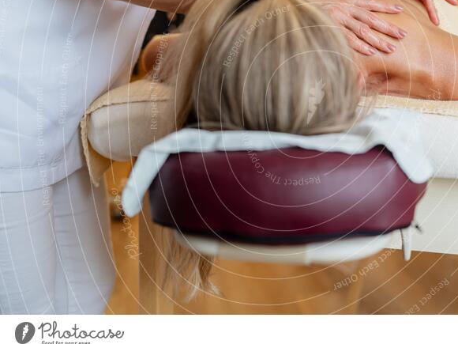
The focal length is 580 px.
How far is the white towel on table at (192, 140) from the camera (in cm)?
48.1
